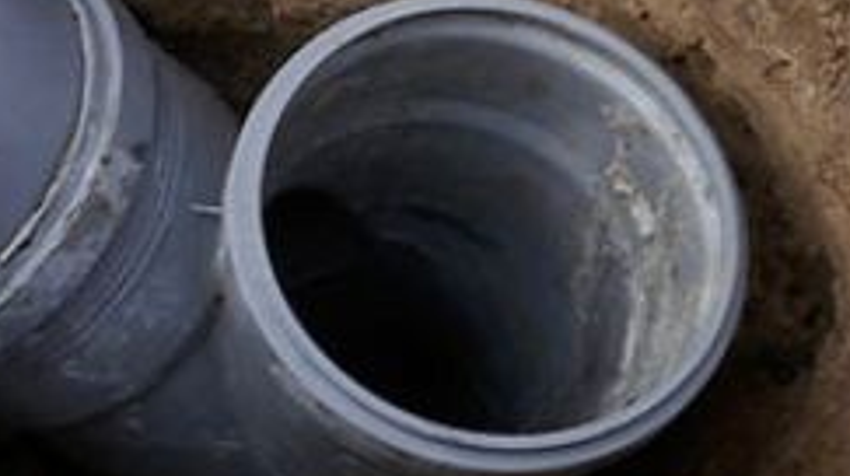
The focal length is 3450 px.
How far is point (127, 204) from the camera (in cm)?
86.9
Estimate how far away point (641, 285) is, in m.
0.91
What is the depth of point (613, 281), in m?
0.93
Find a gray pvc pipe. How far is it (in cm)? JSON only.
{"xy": [131, 211], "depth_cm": 87.1}
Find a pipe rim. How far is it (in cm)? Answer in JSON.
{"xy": [397, 418], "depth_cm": 84.3}
